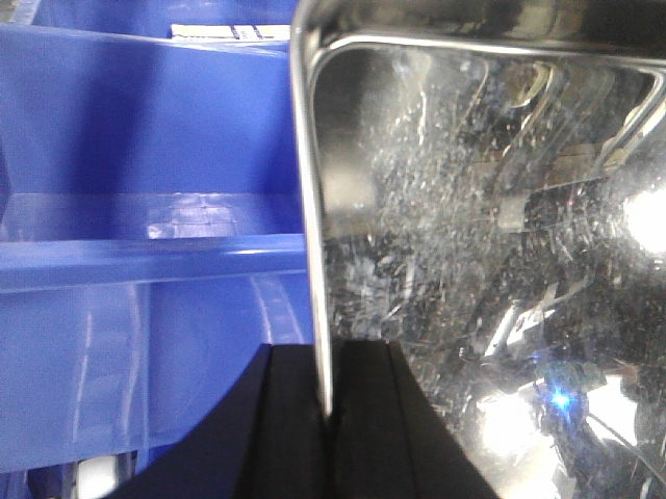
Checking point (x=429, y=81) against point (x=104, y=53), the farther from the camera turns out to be point (x=104, y=53).
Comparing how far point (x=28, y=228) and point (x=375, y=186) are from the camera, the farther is point (x=28, y=228).
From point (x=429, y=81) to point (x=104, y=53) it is 39.1 cm.
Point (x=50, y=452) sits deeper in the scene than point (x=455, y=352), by 12.6 cm.
